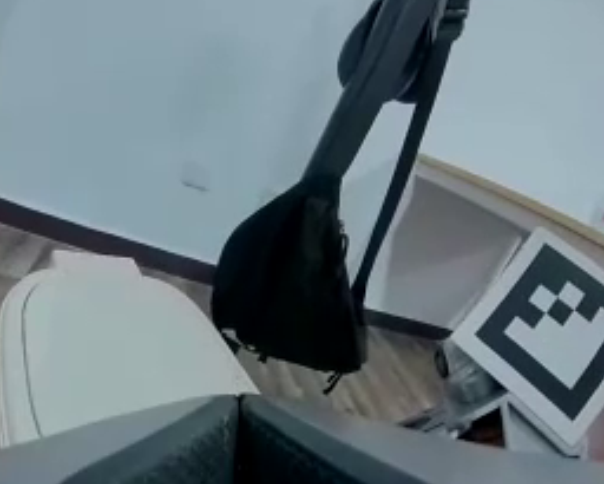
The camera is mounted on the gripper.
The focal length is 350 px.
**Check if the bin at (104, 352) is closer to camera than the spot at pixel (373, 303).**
yes

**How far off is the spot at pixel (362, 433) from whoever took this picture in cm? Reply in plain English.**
9.0 cm.

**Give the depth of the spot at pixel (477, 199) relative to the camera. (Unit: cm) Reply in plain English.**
Roughly 107.5 cm from the viewpoint.

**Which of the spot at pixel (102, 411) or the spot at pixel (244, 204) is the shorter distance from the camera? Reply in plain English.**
The spot at pixel (102, 411), I think.

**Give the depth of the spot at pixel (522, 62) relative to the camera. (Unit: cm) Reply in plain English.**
Estimated at 141.8 cm.

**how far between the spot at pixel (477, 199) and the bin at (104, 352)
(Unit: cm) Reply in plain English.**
Roughly 109.8 cm in a straight line.

